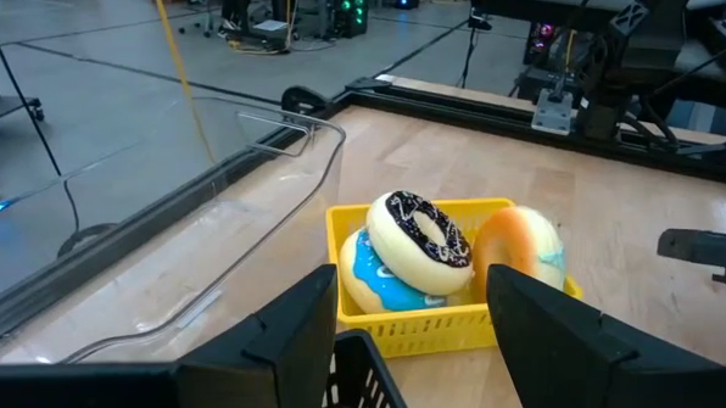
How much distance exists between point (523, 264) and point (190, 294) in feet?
0.782

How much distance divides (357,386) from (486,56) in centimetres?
414.7

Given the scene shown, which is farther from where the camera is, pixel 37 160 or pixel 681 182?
pixel 37 160

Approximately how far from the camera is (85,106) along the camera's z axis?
264.7 cm

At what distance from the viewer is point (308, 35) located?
4.423 meters

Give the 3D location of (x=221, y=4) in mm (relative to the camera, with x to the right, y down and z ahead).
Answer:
(-1493, -2107, 4212)

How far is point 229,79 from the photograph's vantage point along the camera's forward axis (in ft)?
10.636

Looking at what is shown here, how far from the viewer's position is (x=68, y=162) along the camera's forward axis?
206.9 centimetres

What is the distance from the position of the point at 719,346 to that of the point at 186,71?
3745 mm

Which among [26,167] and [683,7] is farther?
[26,167]

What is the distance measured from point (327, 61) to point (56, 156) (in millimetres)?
2299

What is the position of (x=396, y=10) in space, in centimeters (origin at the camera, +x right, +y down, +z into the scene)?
(45.8, -261.5, 533.5)

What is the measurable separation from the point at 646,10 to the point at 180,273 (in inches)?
20.99

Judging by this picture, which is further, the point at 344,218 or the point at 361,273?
the point at 344,218

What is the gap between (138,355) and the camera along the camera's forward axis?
0.256 meters

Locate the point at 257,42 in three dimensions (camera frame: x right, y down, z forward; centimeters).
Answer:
(-104.7, -161.5, 397.8)

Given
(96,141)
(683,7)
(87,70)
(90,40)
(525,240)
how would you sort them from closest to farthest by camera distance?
(525,240)
(683,7)
(96,141)
(87,70)
(90,40)

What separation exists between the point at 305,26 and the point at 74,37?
2257 mm

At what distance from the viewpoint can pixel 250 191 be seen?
0.414 metres

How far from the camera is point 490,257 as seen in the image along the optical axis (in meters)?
0.275

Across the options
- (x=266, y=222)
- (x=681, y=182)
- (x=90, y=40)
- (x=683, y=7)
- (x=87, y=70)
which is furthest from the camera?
(x=90, y=40)

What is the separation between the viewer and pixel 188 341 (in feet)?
0.869

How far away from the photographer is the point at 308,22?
439.0 cm
